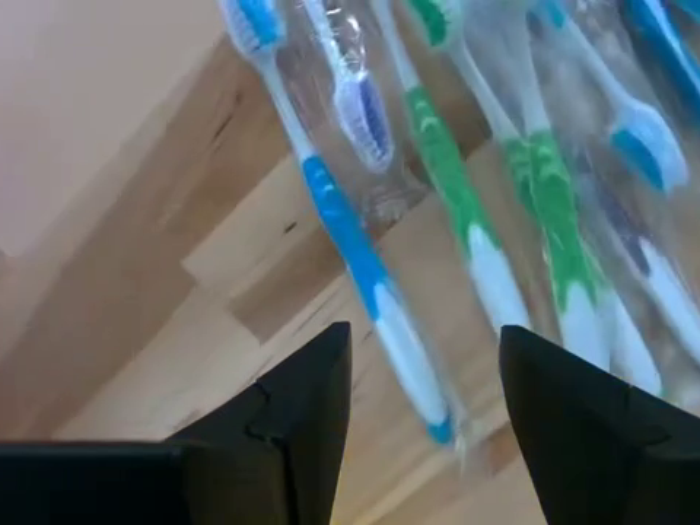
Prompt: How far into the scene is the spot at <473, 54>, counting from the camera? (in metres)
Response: 0.161 m

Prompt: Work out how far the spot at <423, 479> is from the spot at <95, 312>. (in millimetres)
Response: 151 mm

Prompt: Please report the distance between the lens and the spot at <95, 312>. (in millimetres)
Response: 193 mm

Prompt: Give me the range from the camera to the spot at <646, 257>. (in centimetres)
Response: 17.0 cm

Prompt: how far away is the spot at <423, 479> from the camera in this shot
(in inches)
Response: 7.8 in

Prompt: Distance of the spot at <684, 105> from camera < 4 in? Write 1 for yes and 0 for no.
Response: 0

